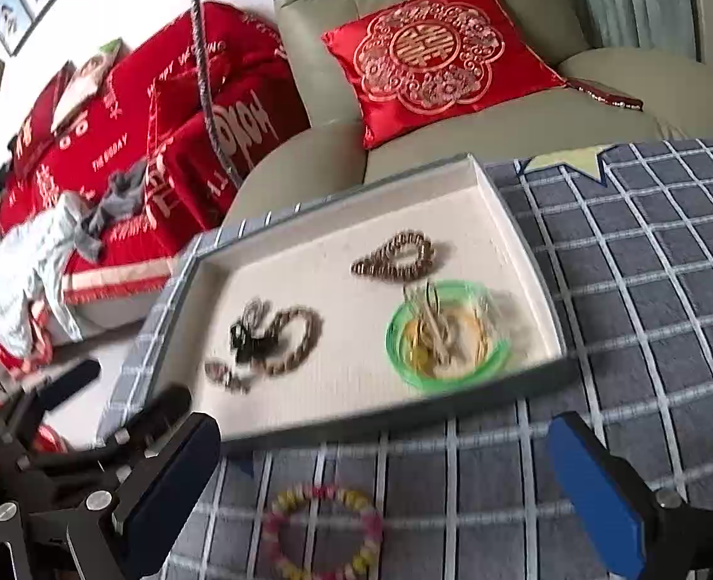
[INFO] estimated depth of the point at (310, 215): 0.351 meters
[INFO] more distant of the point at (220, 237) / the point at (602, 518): the point at (220, 237)
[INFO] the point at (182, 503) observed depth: 0.081 meters
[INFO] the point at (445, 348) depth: 0.221 meters
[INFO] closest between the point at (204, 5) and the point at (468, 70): the point at (468, 70)
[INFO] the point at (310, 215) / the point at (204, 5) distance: 1.375 meters
